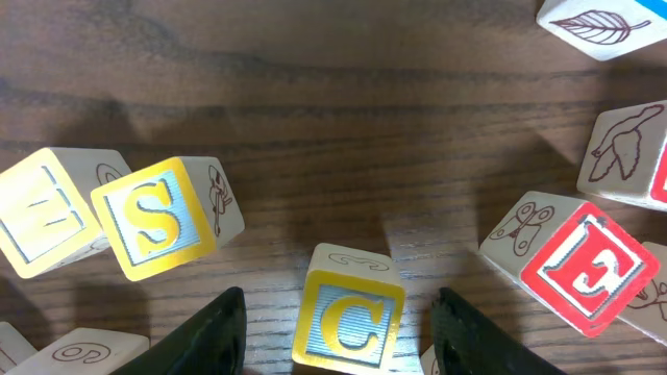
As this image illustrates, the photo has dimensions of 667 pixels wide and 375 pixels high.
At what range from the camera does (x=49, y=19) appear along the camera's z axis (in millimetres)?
124

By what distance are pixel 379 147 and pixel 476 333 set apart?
0.073 m

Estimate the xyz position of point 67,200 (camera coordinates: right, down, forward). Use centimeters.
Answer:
(-7.8, 0.4, 9.8)

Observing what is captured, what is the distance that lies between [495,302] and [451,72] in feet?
0.287

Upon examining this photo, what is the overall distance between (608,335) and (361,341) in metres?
0.101

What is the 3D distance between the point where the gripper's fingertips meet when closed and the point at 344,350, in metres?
0.015

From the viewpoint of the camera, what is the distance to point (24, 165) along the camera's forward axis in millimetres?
97

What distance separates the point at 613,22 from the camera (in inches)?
3.96

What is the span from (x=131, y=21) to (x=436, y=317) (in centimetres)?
14.4

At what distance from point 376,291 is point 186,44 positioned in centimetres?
10.9

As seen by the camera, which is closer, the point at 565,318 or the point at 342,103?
the point at 565,318

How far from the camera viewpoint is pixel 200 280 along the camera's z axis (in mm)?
130

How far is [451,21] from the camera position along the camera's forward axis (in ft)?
0.394

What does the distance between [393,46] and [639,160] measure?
84 millimetres

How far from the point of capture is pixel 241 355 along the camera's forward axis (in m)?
0.092

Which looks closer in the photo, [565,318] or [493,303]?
[565,318]

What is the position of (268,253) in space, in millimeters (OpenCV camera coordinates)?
(-26, 25, 128)

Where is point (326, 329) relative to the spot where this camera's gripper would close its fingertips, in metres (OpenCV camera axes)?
(-0.002, 0.008, 0.004)

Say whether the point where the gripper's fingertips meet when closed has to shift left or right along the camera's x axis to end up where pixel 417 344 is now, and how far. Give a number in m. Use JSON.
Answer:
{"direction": "right", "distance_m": 0.032}

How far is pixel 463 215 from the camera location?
125mm

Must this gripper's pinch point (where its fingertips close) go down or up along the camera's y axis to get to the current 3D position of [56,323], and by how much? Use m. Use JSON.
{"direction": "down", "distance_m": 0.020}

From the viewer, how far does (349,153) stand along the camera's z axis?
0.125m

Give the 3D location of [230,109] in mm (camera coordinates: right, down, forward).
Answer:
(-39, -29, 125)

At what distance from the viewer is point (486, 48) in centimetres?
12.1

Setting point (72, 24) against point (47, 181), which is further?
point (72, 24)
